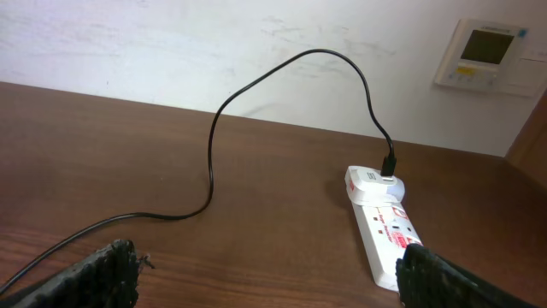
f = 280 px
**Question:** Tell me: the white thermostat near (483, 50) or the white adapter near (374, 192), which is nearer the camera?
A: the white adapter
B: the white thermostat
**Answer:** A

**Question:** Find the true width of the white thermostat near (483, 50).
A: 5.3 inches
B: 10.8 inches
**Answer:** A

